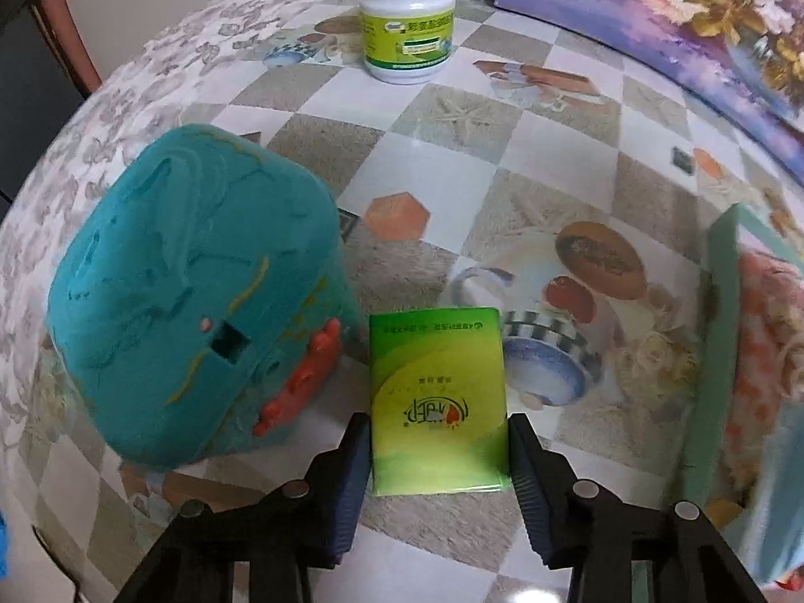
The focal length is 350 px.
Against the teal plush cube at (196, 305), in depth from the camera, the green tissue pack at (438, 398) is farther.
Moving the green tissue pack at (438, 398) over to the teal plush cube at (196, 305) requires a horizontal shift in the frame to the left.
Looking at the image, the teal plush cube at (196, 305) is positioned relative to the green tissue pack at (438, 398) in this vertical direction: up.
